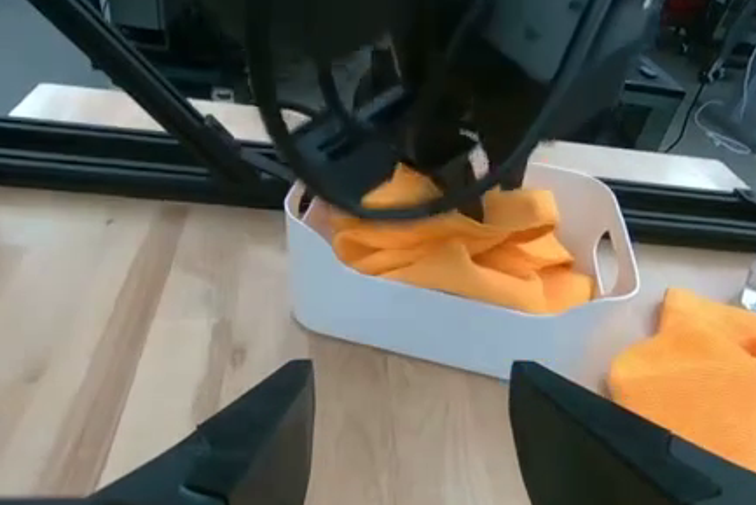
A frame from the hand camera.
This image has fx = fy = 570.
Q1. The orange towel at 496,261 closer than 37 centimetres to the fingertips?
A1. Yes

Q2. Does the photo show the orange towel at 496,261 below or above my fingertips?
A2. Above

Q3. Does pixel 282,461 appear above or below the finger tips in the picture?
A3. Below

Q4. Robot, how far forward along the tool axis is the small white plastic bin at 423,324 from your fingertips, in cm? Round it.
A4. 19

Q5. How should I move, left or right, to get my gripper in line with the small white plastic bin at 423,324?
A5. right

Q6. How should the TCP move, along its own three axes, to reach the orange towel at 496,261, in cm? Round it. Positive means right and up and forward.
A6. [7, -5, 23]

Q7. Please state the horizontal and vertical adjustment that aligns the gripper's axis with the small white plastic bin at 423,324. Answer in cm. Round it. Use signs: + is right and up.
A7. [2, -8]

